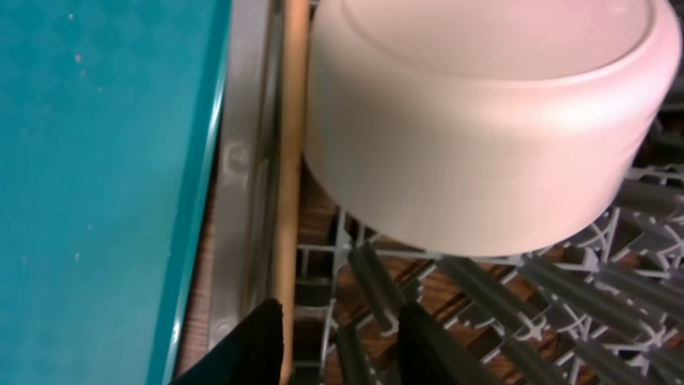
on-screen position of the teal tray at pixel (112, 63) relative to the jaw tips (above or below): above
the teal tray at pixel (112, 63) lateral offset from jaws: 11.5 cm left
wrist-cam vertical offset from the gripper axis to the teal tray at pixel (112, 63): 5.8 cm up
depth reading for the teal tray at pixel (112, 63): 17.4 cm
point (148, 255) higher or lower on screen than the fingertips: higher
